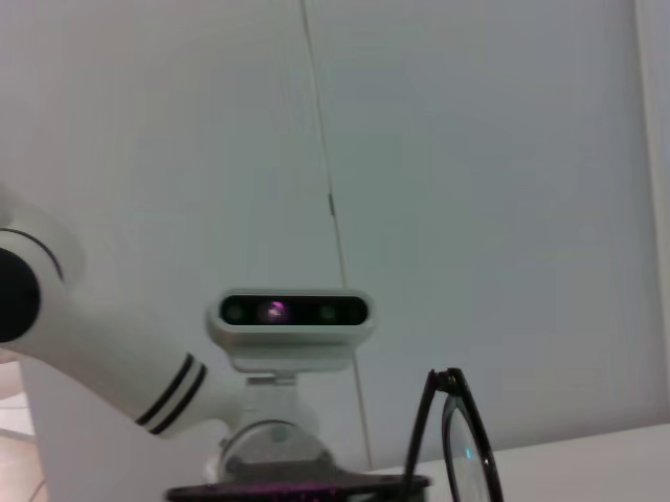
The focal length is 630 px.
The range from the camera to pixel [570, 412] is 846 millimetres.
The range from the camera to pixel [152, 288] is 779 millimetres.
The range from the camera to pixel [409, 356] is 818 millimetres.
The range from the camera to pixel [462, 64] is 780 millimetres.
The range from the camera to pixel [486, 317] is 821 millimetres.
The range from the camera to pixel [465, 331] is 821 millimetres.
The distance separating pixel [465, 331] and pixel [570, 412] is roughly 182 millimetres.
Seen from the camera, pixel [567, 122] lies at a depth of 801 millimetres.
